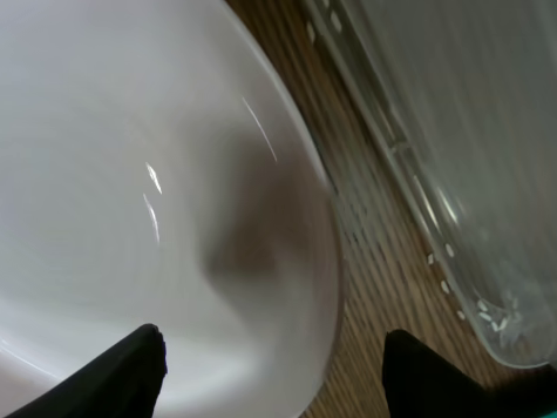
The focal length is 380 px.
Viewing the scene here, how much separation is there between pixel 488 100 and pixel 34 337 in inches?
8.49

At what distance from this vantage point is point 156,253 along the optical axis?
0.513ft

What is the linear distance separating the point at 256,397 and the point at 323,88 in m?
0.14

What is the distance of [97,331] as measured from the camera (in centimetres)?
16.6

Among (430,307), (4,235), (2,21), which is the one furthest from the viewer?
(430,307)

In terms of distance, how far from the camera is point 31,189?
0.484 ft

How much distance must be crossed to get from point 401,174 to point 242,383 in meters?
0.12

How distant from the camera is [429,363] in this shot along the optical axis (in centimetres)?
7.3

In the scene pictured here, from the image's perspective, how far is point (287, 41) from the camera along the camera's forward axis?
0.462 feet

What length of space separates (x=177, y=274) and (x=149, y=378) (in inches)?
2.91

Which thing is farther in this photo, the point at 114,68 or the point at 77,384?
the point at 114,68

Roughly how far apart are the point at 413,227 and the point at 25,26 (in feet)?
0.54

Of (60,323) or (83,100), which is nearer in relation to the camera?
(83,100)

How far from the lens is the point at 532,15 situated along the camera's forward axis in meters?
0.14

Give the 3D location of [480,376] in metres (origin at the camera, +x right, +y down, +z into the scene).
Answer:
(0.098, 0.081, 0.183)

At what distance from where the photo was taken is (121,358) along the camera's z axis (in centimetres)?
7.5

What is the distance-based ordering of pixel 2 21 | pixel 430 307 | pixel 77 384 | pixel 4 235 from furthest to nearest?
pixel 430 307
pixel 4 235
pixel 2 21
pixel 77 384

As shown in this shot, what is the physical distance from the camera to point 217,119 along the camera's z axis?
14.4cm

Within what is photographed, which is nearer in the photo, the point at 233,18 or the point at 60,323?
the point at 233,18

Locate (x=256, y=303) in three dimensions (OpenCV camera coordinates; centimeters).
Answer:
(-1.0, 4.0, 16.3)

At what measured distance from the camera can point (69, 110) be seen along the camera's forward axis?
0.465ft

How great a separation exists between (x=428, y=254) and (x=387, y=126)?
5.9 cm

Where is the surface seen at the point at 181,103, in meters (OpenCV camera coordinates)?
(-0.037, -0.039, 0.142)
